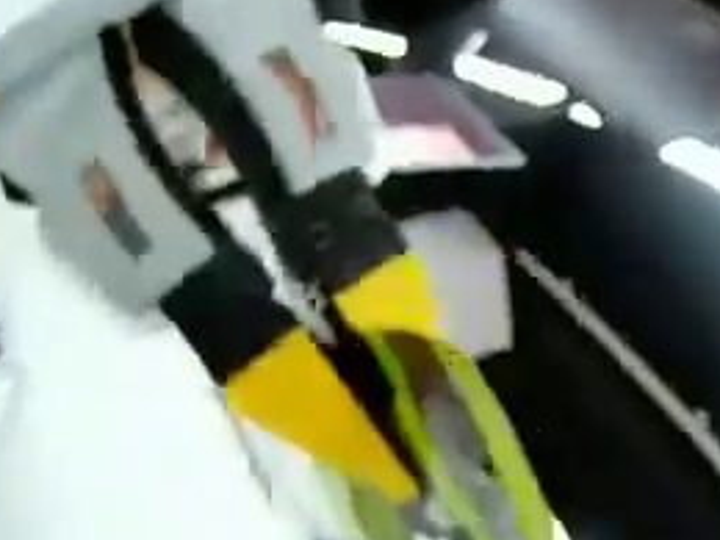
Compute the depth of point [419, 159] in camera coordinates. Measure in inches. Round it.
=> About 28 inches
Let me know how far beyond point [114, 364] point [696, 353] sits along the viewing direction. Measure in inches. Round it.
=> About 103 inches
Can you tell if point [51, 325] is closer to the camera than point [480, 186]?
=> Yes
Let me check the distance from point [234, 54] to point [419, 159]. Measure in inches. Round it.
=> About 25 inches
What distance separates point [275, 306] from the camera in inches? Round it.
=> About 5 inches
